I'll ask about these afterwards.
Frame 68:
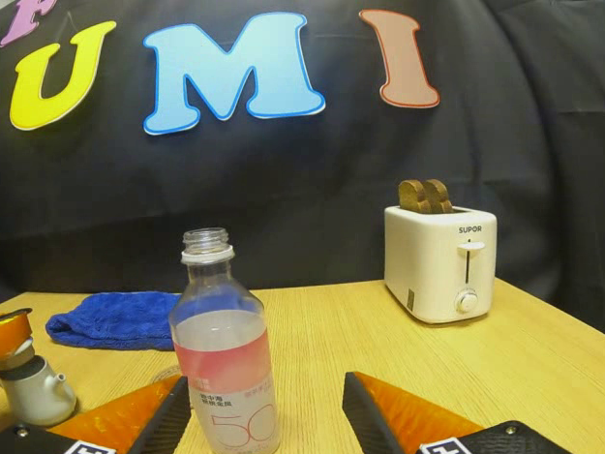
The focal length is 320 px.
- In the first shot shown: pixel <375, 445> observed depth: 8.4 cm
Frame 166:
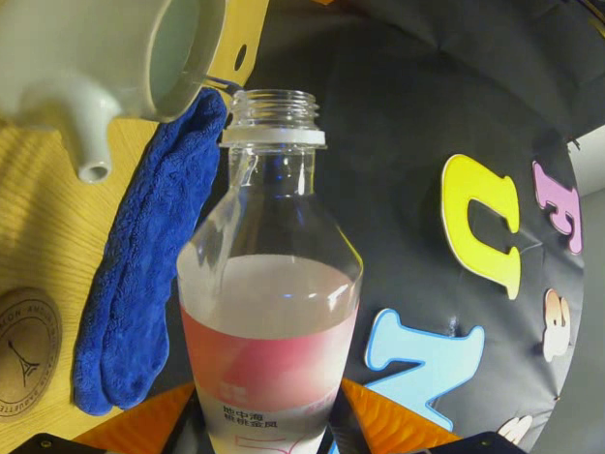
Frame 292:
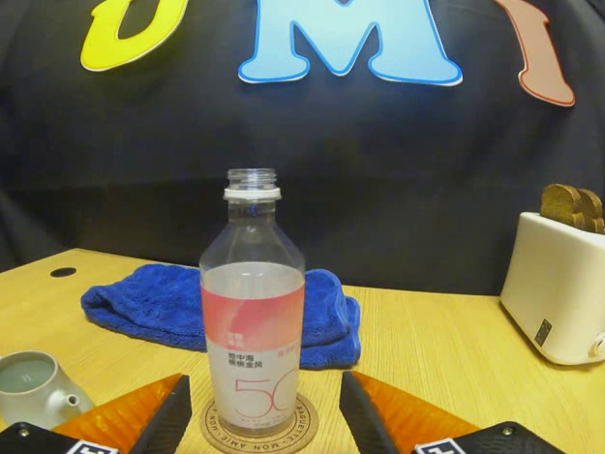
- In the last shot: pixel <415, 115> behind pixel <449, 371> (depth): 18.3 cm
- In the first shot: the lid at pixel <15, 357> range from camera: 15.6 cm
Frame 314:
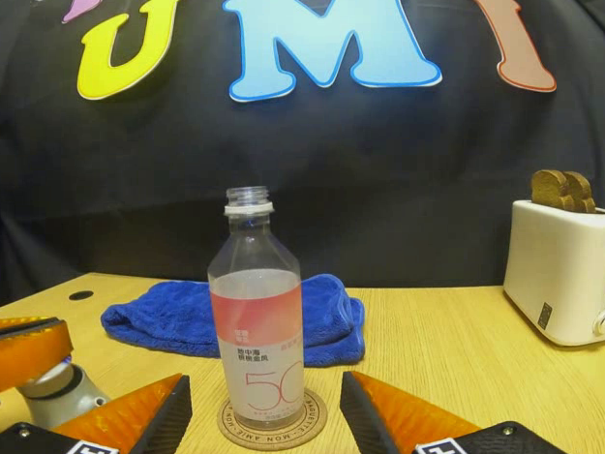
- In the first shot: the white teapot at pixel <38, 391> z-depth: 15.9 cm
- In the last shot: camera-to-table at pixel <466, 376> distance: 23.5 cm
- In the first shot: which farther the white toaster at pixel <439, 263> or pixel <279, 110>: pixel <279, 110>
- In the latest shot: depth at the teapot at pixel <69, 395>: 13.1 cm
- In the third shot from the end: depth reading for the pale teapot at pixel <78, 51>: 4.7 cm
